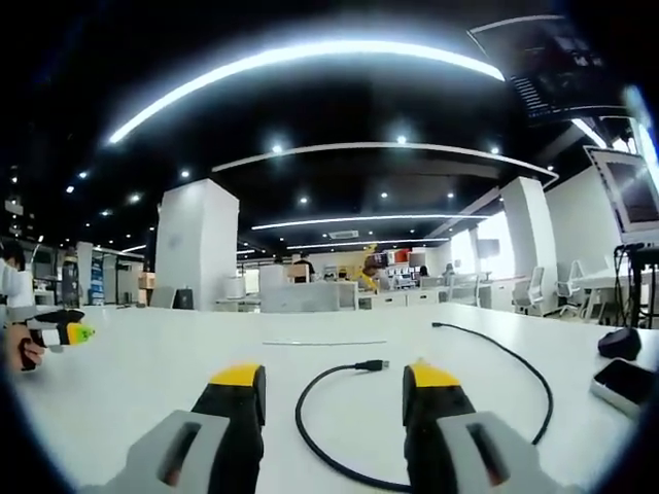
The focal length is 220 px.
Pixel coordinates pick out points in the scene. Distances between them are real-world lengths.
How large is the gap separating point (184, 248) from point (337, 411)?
324.3cm

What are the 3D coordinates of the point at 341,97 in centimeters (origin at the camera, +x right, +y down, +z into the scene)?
(10.4, -185.2, 194.0)

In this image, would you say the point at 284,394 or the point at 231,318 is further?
the point at 231,318

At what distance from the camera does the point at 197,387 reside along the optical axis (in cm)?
22.5

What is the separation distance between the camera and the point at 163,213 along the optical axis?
271.8 centimetres

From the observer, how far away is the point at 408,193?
4.530m

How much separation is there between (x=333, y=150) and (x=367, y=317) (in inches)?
114.62

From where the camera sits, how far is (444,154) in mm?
2951

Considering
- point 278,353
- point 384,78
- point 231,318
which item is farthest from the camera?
point 384,78

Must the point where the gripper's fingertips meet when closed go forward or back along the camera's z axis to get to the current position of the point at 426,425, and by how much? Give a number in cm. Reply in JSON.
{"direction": "back", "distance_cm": 6.7}

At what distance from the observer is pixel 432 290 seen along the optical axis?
93.97 inches

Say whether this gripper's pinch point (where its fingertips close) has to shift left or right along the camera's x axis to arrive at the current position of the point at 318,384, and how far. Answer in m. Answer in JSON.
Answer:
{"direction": "left", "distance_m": 0.030}

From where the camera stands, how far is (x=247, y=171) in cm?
334.7

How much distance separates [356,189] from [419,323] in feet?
13.368

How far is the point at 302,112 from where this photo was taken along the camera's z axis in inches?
85.02

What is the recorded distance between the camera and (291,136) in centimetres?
259.3

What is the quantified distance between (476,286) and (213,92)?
151.34 inches

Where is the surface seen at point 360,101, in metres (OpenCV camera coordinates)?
(0.332, -1.853, 2.003)

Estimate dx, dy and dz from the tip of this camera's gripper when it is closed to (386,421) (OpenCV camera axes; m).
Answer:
(0.043, 0.103, 0.040)

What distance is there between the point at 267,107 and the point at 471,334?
2749mm

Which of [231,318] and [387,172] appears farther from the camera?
[387,172]

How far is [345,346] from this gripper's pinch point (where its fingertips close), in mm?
364

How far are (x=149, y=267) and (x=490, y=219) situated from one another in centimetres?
822.2

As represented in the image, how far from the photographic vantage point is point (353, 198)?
470.3 centimetres

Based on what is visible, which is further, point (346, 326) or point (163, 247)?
point (163, 247)

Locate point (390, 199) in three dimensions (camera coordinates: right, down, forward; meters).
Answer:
(1.354, -1.441, 4.763)

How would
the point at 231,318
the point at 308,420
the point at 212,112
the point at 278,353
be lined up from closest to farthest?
1. the point at 308,420
2. the point at 278,353
3. the point at 231,318
4. the point at 212,112
